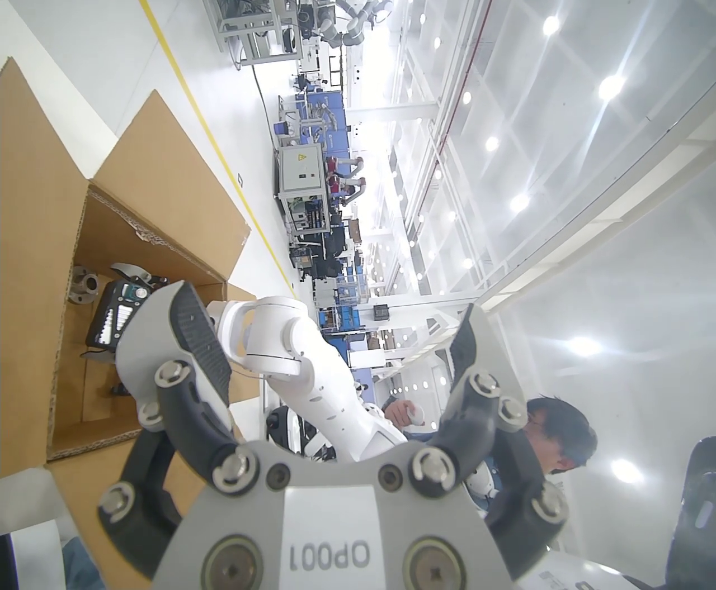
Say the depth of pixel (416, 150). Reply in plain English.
Measured from the camera, pixel (416, 150) is 6736 mm away.

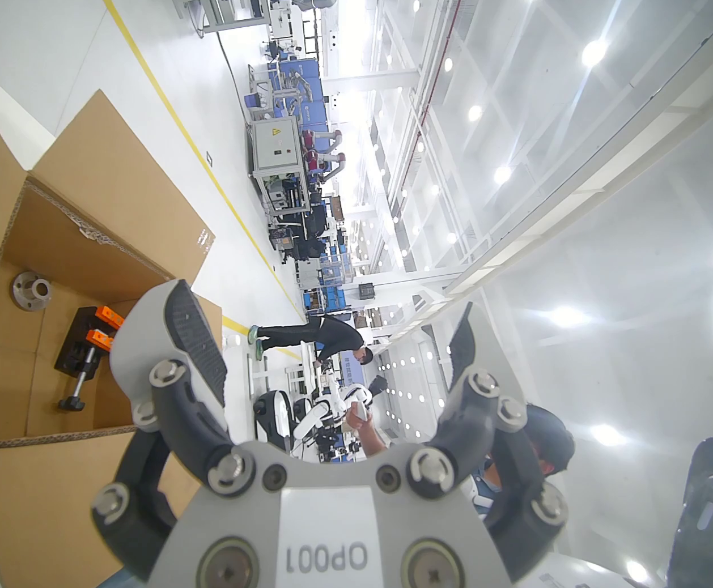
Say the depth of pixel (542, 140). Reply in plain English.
Measured from the camera, pixel (542, 140) is 3389 mm away.

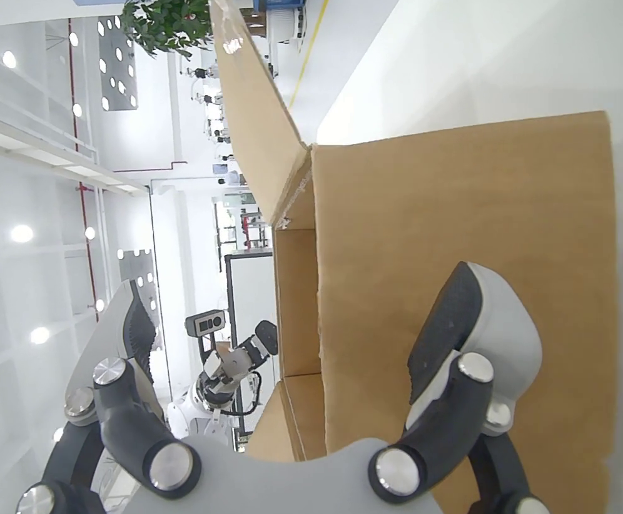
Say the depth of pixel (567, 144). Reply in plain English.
Measured from the camera, pixel (567, 144) is 145 mm away.

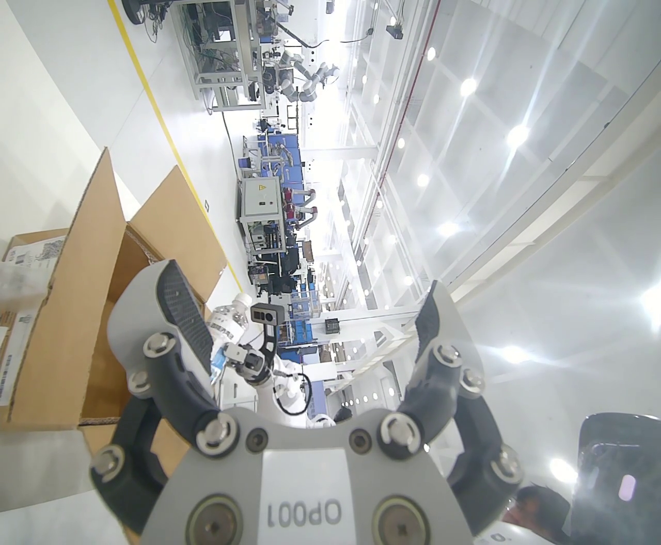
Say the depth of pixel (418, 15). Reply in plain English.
Measured from the camera, pixel (418, 15) is 4055 mm away.

